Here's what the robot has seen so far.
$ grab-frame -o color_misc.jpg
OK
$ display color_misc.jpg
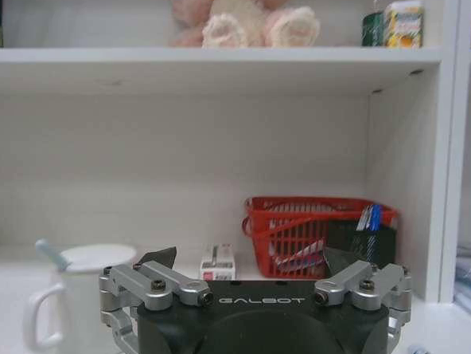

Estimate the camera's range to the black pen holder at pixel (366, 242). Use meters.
0.378

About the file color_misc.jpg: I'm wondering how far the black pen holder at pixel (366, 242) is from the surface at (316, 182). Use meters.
0.257

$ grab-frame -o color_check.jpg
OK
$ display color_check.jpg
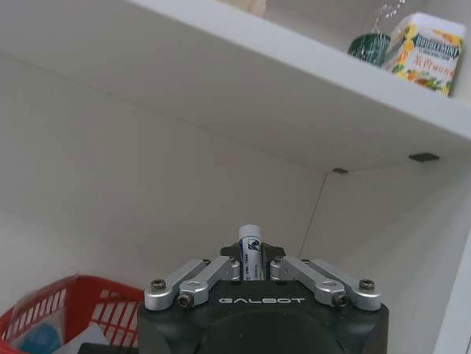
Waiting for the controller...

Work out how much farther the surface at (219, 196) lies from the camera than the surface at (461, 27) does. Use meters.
0.161

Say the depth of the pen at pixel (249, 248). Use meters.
0.177

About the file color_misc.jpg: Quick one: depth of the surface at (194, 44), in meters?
0.525

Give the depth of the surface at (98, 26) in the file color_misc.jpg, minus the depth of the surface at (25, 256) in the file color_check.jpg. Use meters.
0.254

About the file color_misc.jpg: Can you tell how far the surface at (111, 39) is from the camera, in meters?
0.593

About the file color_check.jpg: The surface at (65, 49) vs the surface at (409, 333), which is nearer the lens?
surface at (409, 333)

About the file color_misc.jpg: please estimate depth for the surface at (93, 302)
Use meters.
0.281

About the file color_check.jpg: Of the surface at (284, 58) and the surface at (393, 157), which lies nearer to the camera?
surface at (284, 58)

